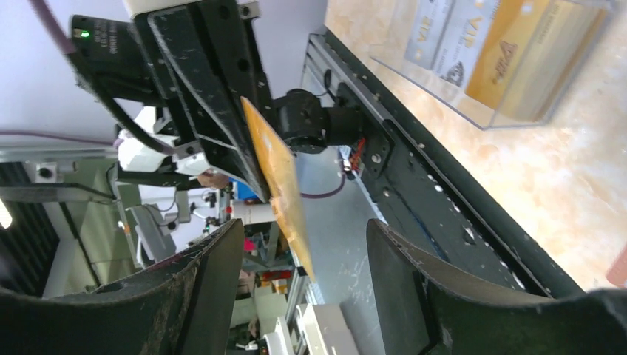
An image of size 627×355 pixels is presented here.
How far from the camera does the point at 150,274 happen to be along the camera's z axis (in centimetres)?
8.3

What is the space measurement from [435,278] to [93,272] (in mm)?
5166

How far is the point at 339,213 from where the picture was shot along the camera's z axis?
0.631 metres

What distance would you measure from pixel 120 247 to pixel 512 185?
4815 millimetres

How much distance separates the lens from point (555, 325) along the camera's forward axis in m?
0.039

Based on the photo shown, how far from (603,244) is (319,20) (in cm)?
65.8

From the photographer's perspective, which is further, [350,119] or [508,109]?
[350,119]

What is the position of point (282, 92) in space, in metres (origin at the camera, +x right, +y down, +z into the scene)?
(-0.079, -0.219, 0.800)

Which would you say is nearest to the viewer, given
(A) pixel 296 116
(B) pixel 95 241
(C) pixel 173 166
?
(A) pixel 296 116

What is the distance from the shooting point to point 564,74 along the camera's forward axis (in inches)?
9.42

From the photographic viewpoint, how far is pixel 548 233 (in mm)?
258

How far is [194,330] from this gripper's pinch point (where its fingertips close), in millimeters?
74

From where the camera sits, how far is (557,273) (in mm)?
257

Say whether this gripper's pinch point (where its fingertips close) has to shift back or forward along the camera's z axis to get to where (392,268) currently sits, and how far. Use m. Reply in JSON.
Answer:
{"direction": "back", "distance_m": 0.047}

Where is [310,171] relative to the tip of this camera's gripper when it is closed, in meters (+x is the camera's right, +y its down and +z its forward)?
(-0.005, -0.039, 0.628)

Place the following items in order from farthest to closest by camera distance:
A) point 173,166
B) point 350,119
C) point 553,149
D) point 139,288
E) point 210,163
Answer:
1. point 173,166
2. point 350,119
3. point 553,149
4. point 210,163
5. point 139,288

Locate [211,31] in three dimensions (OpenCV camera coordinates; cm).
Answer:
(-6.0, -8.7, 18.6)

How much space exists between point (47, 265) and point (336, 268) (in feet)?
14.339

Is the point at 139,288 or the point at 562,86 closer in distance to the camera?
the point at 139,288

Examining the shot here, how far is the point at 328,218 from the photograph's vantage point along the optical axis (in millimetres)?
682

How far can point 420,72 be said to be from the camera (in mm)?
390

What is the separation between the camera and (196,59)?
185 millimetres

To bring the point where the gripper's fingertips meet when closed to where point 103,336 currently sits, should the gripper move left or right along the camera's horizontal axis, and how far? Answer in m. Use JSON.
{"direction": "left", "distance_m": 0.029}

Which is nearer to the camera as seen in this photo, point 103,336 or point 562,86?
point 103,336

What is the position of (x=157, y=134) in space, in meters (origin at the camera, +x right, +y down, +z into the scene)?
(-0.177, -0.051, 0.362)

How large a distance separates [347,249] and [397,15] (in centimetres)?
39.9

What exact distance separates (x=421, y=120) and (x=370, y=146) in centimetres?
11.4
